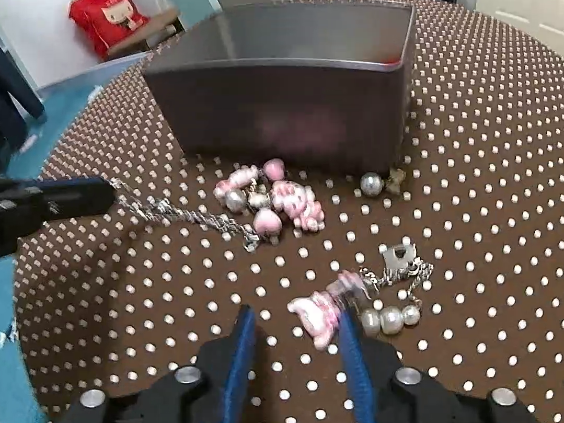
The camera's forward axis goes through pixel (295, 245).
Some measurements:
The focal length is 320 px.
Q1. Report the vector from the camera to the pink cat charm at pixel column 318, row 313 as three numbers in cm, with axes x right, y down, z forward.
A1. (0.9, 3.4, 13.8)

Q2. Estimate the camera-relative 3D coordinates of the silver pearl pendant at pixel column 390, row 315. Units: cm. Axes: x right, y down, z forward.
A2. (4.0, 3.4, 13.1)

